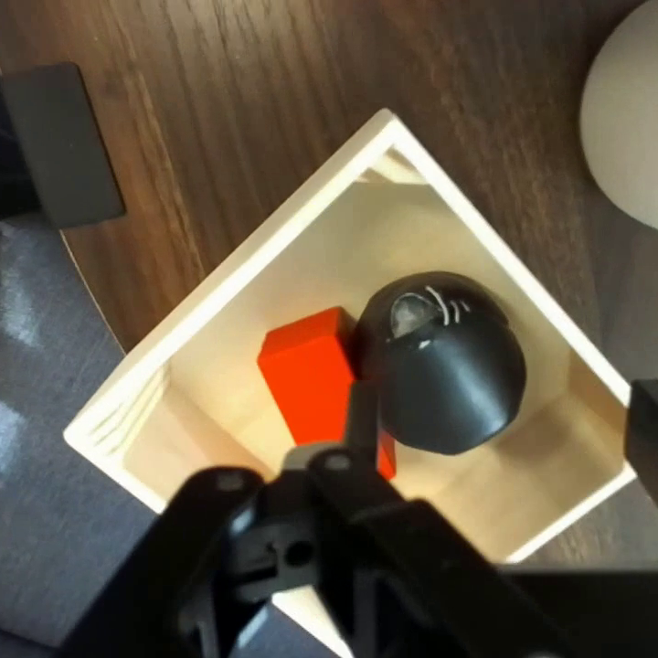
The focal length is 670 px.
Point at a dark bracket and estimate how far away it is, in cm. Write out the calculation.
Position in the image: (61, 145)
Opposite edges: (23, 158), (100, 133)
Size in the image = sqrt((100 - 23)^2 + (158 - 133)^2) = 81 px
Actual size ≈ 2.7 cm
Depth = focal length * actual size / size in the image = 670 * 2.7 / 81 = 22.3 cm
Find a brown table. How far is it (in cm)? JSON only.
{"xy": [235, 110], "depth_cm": 22.3}
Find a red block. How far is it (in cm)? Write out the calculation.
Position in the image: (309, 369)
Opposite edges: (264, 378), (352, 374)
Size in the image = sqrt((352 - 264)^2 + (378 - 374)^2) = 88 px
Actual size ≈ 3.1 cm
Depth = focal length * actual size / size in the image = 670 * 3.1 / 88 = 23.6 cm
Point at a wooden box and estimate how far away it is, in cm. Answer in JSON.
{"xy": [241, 270], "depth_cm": 17.9}
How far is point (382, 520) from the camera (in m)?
0.097
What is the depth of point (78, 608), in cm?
96.2
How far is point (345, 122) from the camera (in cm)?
22.6
